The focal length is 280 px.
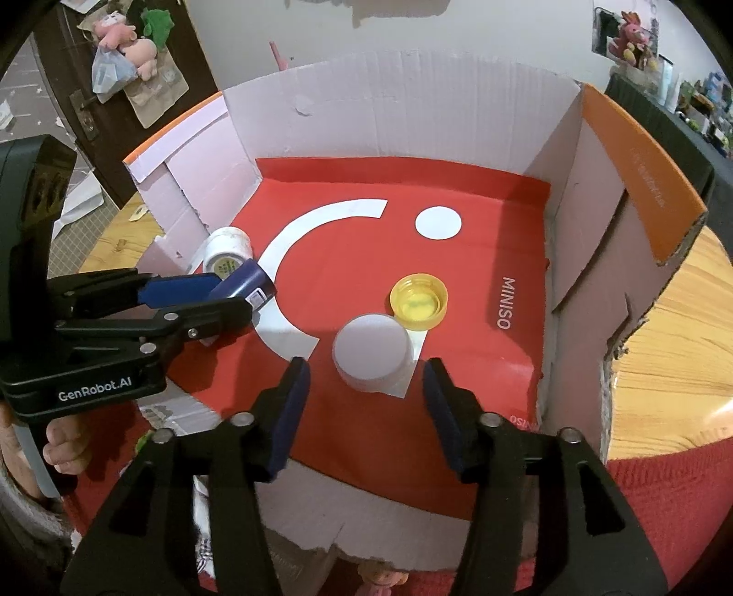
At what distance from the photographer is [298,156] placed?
0.211 meters

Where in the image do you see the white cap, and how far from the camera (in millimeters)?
[372,351], 136 millimeters

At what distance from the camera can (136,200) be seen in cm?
36.1

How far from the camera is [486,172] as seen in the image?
0.171 m

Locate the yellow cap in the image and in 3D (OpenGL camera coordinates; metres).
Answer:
[418,300], at (0.029, 0.001, -0.155)

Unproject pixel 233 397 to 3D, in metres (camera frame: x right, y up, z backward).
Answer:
(-0.076, -0.054, -0.143)

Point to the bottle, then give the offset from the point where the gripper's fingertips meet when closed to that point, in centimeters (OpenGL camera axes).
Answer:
(248,282), offset (-7.1, 4.9, -2.8)

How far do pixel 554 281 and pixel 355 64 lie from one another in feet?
0.611

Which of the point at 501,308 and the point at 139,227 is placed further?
the point at 139,227

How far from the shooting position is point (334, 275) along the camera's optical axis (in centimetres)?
17.8

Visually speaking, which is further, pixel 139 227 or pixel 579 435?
pixel 139 227

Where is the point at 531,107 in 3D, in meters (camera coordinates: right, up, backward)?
(0.101, 0.120, -0.120)

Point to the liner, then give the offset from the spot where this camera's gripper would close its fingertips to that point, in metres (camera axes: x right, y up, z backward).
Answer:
(481, 239), offset (0.073, 0.078, -0.040)

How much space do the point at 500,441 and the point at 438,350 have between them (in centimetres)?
7.9

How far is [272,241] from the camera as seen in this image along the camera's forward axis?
0.684ft

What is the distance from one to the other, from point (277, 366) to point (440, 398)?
0.096m

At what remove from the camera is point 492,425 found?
2.78 inches

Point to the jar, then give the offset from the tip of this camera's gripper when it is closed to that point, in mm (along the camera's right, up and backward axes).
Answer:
[228, 250], offset (-92, 71, -39)

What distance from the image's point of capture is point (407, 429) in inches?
4.84

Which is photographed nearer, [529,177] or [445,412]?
[445,412]

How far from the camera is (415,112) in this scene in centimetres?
15.6

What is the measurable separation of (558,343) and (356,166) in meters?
0.188
